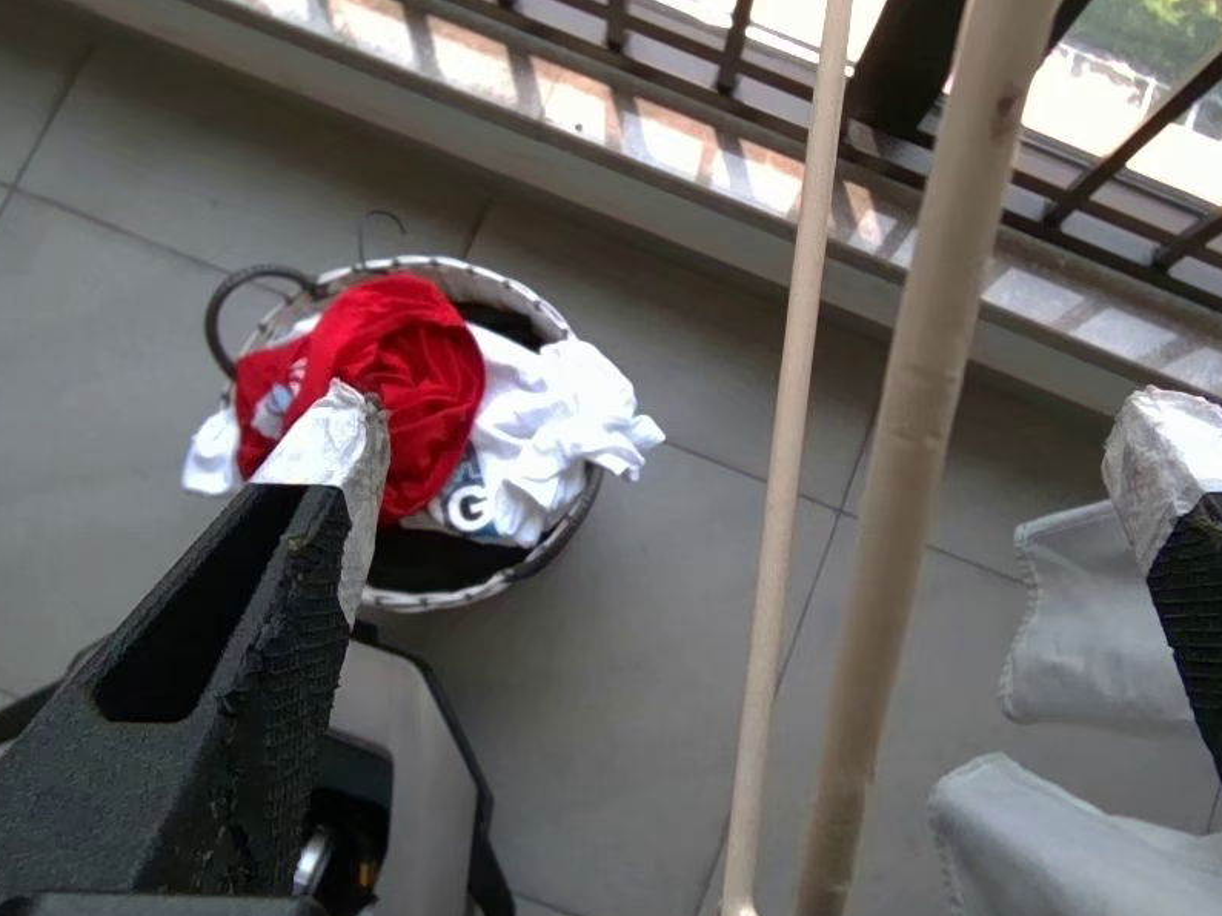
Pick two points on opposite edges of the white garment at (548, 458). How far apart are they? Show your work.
True size ≈ 20.3 cm
Opposite edges: (528, 546), (576, 339)
Apparent size = sqrt((576 - 528)^2 + (546 - 339)^2) = 212 px
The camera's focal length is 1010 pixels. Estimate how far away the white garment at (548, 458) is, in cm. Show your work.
Depth = focal length * true size / apparent size = 1010 * 20.3 / 212 = 96.7 cm
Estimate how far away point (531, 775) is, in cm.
126.5
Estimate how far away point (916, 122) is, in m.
1.056
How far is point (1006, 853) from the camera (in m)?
0.691
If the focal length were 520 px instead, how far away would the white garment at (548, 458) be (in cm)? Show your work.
Depth = focal length * true size / apparent size = 520 * 20.3 / 212 = 49.8 cm
